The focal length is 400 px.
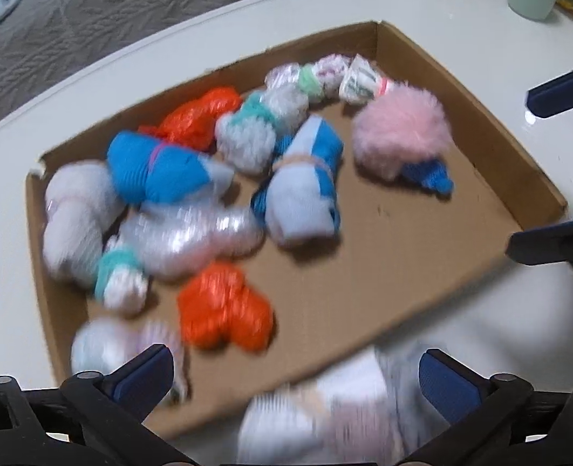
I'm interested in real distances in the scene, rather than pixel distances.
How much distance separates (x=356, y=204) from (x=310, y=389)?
125 mm

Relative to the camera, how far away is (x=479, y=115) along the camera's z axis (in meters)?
0.234

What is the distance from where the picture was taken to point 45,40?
0.746 m

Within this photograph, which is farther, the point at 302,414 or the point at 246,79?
the point at 246,79

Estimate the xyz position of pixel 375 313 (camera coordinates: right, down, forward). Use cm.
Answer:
(5.2, 4.7, 22.4)

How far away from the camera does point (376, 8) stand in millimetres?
372

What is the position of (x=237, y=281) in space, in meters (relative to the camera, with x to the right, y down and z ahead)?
(-0.027, 0.026, 0.213)

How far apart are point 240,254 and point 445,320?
0.130 meters

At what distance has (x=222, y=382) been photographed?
0.703 feet

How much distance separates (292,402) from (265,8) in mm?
387

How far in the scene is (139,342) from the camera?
197mm

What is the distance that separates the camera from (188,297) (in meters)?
0.209

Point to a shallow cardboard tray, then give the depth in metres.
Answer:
[489,133], 0.233 metres

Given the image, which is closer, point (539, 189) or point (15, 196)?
point (539, 189)

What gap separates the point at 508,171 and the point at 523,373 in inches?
5.12

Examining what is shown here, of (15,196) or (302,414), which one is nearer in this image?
(302,414)

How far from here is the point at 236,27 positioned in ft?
1.224

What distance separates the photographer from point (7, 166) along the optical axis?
1.060 ft
